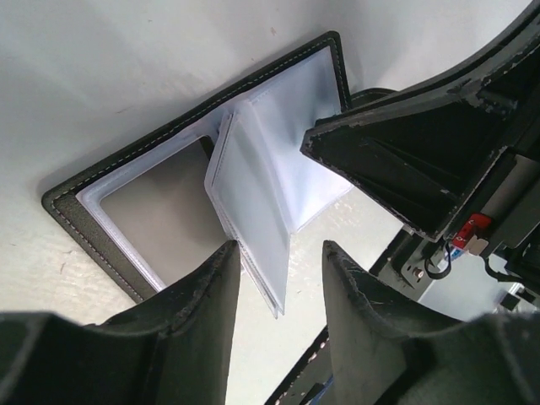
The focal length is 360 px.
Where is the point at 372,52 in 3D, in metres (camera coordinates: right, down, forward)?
(0.061, -0.089, 0.212)

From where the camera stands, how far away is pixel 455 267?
1.493 ft

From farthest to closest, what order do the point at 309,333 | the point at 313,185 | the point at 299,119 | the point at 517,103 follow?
the point at 309,333
the point at 313,185
the point at 299,119
the point at 517,103

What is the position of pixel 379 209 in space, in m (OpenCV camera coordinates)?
(0.090, 0.006, 0.293)

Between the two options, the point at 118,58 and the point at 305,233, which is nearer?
the point at 118,58

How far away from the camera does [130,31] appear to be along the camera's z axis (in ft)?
0.45

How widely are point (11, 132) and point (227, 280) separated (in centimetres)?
9.2

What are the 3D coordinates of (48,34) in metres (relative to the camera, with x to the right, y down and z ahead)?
(-0.074, -0.056, 0.123)

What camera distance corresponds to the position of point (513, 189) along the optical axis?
5.35 inches

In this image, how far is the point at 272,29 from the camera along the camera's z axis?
0.553 feet

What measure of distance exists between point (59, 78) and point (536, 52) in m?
0.16

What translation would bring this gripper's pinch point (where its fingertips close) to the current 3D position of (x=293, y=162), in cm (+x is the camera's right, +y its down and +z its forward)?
(0.9, -4.1, 5.6)

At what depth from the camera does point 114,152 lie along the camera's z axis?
152 mm

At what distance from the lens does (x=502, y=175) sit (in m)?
0.14

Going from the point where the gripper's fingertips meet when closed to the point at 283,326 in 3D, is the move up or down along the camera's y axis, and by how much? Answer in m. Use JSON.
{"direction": "down", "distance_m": 0.079}

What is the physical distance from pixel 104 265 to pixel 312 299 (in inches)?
6.82

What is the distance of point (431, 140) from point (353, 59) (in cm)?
8.0

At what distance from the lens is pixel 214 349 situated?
0.299 feet

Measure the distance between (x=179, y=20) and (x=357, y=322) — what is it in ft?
0.43

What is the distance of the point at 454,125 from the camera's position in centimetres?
14.3

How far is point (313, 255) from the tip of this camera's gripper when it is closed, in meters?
0.12

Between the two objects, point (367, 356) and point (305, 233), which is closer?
point (367, 356)

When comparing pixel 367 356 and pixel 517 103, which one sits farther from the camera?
pixel 517 103

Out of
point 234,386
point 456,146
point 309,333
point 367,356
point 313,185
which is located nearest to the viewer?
point 367,356

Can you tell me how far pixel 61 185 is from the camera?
0.14 metres

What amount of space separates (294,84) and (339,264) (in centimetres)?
10.9

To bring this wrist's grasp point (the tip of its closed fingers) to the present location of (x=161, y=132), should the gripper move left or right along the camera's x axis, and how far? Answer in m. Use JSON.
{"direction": "left", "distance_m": 0.051}
